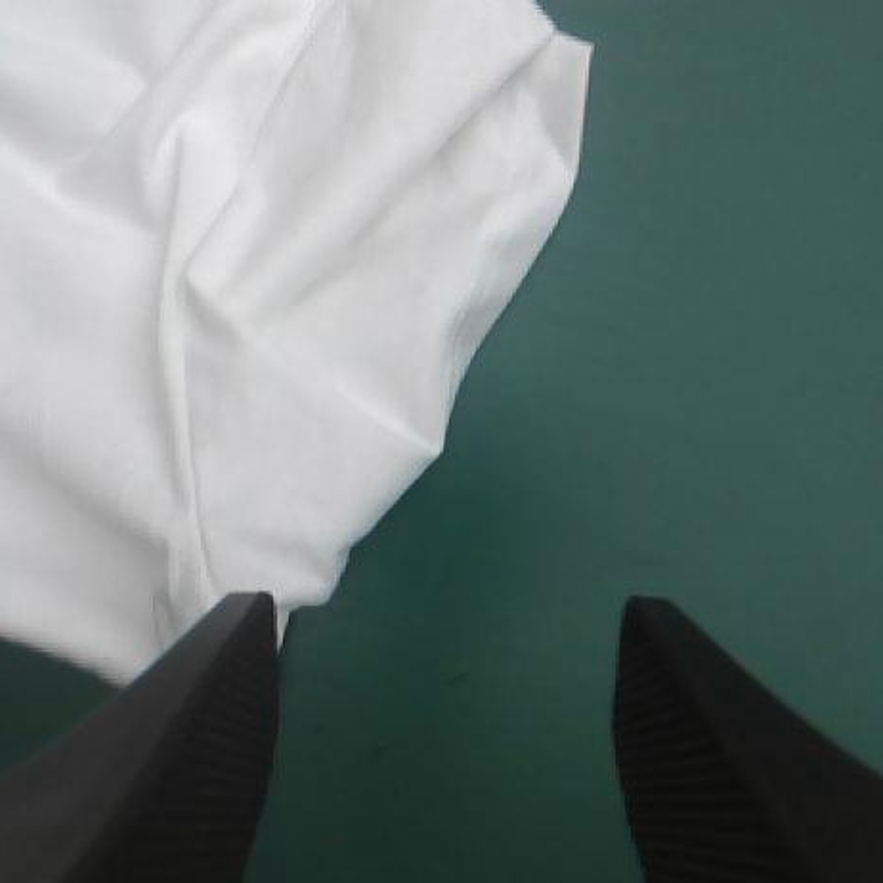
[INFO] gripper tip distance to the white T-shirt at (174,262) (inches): 7.4
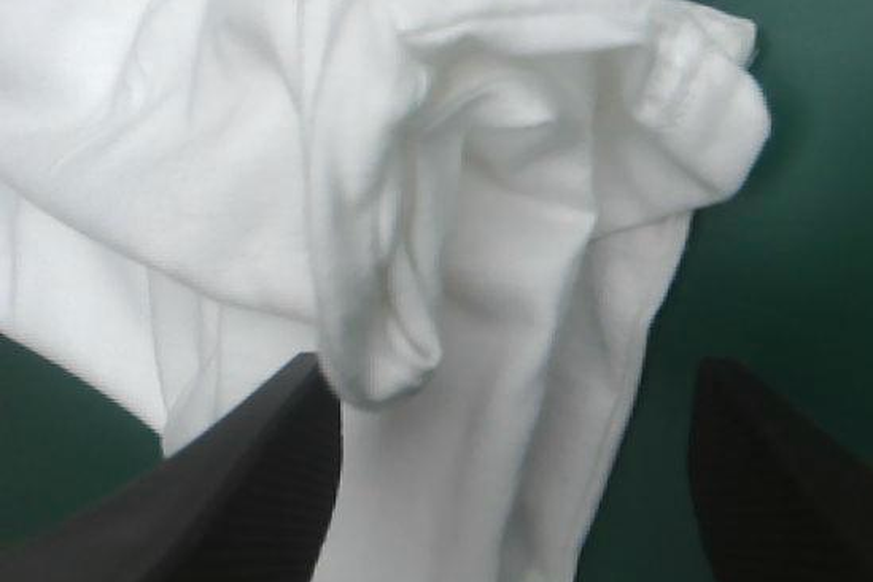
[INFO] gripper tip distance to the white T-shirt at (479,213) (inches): 1.5
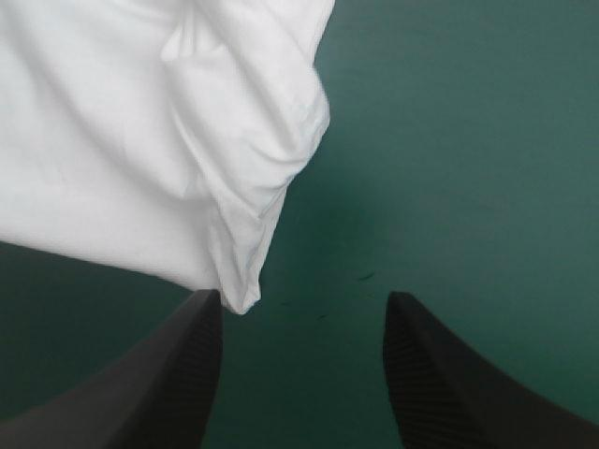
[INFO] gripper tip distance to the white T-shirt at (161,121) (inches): 5.3
